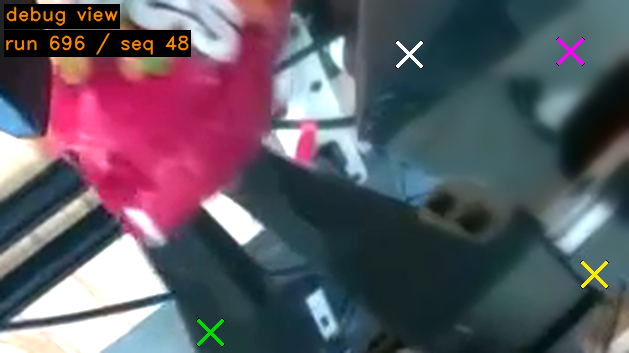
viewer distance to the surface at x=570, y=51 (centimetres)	222
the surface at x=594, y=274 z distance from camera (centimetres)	14
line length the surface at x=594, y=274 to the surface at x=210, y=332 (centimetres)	7
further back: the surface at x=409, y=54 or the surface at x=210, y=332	surface at x=210, y=332
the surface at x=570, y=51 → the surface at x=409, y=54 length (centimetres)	227
